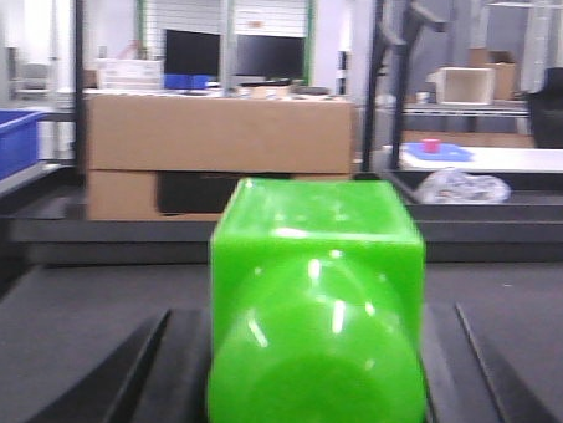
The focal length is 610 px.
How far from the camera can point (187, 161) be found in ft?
3.507

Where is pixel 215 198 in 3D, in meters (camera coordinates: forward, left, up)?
(1.100, 0.116, 0.023)

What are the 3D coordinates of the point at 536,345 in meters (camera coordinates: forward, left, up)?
(0.837, -0.339, -0.177)

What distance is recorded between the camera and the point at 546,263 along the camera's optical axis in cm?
115.3

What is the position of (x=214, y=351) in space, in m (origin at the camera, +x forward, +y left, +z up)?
(0.093, 0.010, -0.020)

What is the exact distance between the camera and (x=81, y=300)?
96.0 cm

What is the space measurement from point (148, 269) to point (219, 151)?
0.236 meters

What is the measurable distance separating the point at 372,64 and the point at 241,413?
2.087 meters

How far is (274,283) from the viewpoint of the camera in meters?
0.092

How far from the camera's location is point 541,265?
1.134 metres

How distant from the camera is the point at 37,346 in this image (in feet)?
2.699

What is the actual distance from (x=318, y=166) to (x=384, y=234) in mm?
1002

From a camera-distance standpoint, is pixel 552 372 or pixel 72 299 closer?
pixel 552 372

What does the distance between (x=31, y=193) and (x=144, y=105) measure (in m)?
0.770

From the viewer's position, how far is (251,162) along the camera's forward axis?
1082 millimetres

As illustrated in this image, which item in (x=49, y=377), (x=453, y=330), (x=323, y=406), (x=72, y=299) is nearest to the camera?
(x=323, y=406)

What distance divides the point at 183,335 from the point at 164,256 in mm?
1004

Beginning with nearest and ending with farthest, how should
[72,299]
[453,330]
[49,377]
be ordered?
[453,330]
[49,377]
[72,299]

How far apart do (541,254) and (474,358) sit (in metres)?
1.149

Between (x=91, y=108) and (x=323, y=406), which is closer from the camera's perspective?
(x=323, y=406)

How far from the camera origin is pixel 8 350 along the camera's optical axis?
2.664 feet

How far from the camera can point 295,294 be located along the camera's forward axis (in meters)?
0.089

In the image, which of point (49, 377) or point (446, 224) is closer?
point (49, 377)
